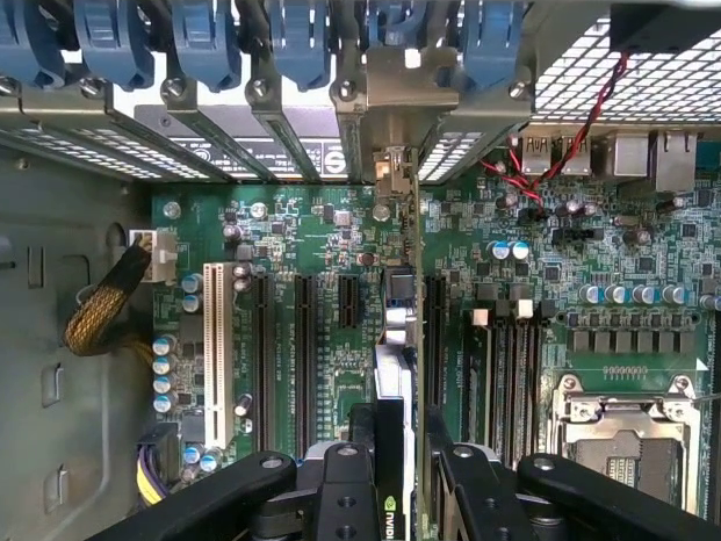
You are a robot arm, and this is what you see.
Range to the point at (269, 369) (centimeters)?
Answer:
Close to 21.7 centimeters.
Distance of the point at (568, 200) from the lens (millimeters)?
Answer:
The depth is 208 millimeters.
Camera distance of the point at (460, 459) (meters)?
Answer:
Somewhere near 0.108 meters.
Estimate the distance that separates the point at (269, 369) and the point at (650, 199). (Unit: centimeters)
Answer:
Just about 19.5 centimeters.
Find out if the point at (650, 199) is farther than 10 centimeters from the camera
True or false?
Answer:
True
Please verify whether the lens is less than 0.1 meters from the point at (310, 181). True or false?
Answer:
False
